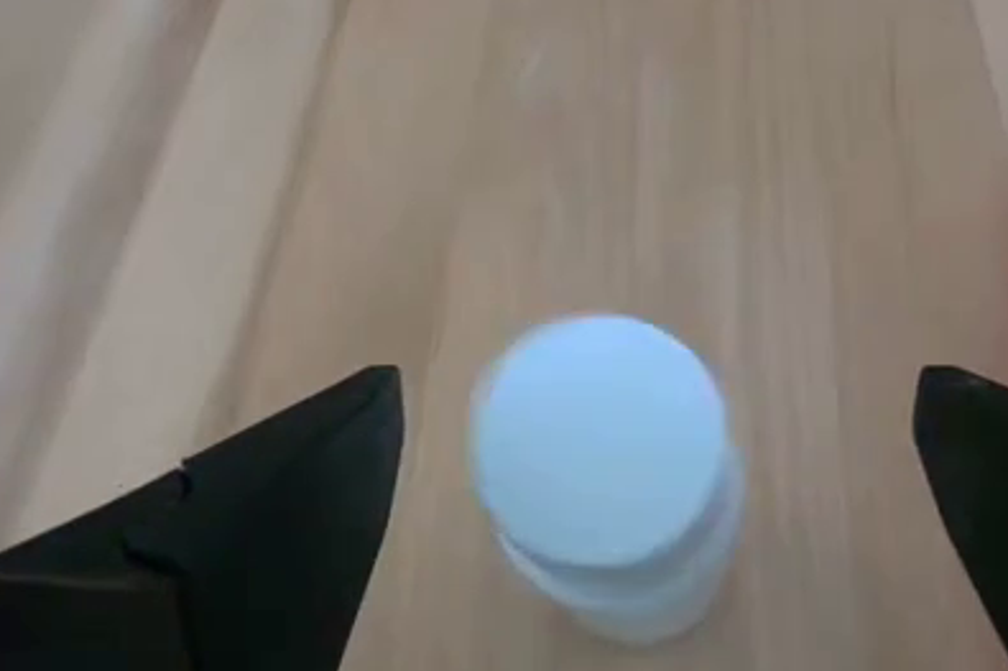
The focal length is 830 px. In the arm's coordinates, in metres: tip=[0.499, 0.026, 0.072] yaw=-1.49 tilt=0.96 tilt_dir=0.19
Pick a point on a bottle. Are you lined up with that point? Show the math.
Bottle: pixel (603, 463)
Where the gripper would land if lowered straight down: (658, 411)
Offset right in the image ≈ -0.008 m
Offset up in the image ≈ -0.006 m
Image right, in the arm's axes = (cos(yaw), sin(yaw)) = (cos(-1.49), sin(-1.49)) = (0.081, -0.997)
Image up, in the arm's axes = (-sin(yaw), cos(yaw)) = (0.997, 0.081)
Move = offset right × image right + offset up × image up = -0.008 × (0.081, -0.997) + (-0.006) × (0.997, 0.081) = (-0.007, 0.007) m
Goal = tip + move = (0.499, 0.026) + (-0.007, 0.007) = (0.492, 0.033) m
Distance to move = √((-0.007)² + 0.007²) = 0.010 m
Lined up (within 0.02 m)? 0.010 < 0.02, so yes
